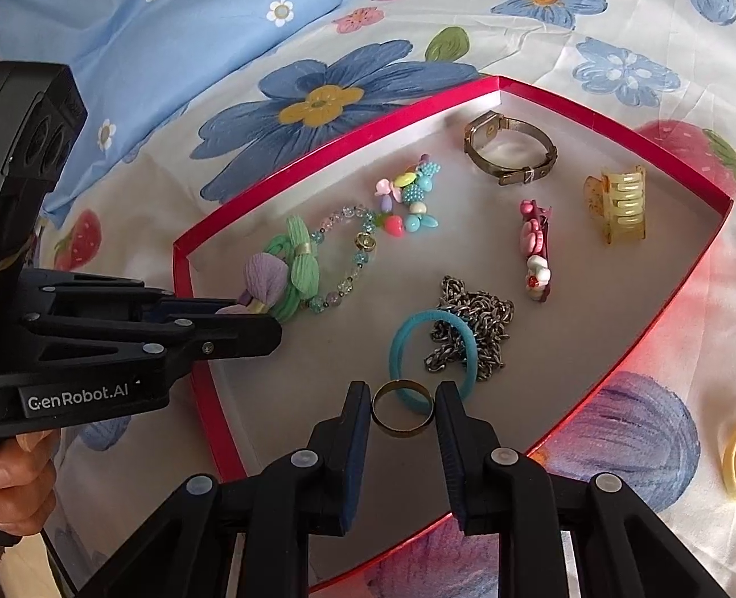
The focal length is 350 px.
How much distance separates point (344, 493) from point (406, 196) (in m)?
0.163

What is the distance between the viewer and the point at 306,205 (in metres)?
0.226

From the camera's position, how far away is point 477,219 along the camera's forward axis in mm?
180

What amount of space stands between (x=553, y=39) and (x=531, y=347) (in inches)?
13.15

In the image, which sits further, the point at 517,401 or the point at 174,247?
the point at 174,247

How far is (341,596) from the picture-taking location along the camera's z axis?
90 millimetres

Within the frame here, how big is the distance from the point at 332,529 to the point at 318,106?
331 millimetres

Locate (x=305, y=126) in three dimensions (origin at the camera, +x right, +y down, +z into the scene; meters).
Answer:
(-0.058, -0.153, 0.281)

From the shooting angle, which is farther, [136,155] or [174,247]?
[136,155]

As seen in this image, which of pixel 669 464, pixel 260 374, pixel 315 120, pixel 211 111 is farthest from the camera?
pixel 211 111

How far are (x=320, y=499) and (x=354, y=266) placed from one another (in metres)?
0.128

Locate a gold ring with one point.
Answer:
(402,414)

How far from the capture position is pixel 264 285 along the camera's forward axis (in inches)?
6.32

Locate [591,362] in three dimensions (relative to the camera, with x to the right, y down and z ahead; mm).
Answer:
(90, 26, 119)

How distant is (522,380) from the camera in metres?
0.125

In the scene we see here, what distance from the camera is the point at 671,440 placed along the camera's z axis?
3.46 inches

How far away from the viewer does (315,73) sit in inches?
13.32

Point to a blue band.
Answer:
(431, 349)

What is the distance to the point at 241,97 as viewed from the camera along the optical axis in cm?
35.6
